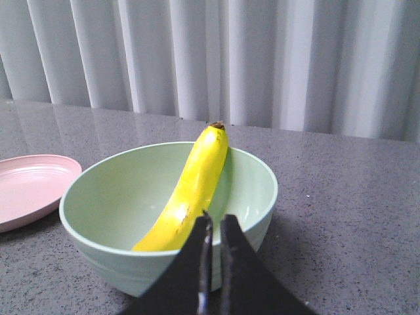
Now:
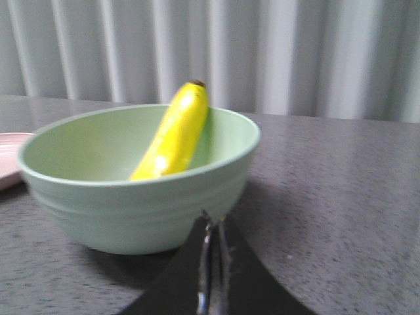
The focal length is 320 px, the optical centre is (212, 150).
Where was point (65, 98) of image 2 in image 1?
[87, 106]
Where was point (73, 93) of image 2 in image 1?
[95, 101]
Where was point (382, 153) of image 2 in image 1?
[398, 182]
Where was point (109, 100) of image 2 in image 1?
[130, 108]
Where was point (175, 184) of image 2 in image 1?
hidden
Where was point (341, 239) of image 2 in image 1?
[355, 285]
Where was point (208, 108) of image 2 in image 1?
[228, 148]
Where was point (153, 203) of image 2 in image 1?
hidden
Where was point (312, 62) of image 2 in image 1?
[329, 80]
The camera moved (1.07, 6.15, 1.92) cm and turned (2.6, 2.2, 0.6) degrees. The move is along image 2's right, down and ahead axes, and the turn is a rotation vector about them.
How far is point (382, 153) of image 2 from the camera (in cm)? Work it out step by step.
In image 1: (398, 182)
Lens distortion: small
Corrected for the turn = (398, 182) rotated by (-2.6, -2.2, -0.6) degrees = (383, 194)
Shift in y = 194 − 153 = 41 px
Pixels from centre = 194 − 150 = 44 px
Depth = (focal length × move down − pixels from centre × move ahead) ÷ shift = (320 × 6.15 − 44 × 1.92) ÷ 41 = (1968 − 84.48) ÷ 41 = 1883.52 ÷ 41 = 45.9 cm
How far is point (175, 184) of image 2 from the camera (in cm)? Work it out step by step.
In image 1: hidden, so can't triangulate
Estimated depth ≈ 19.6 cm
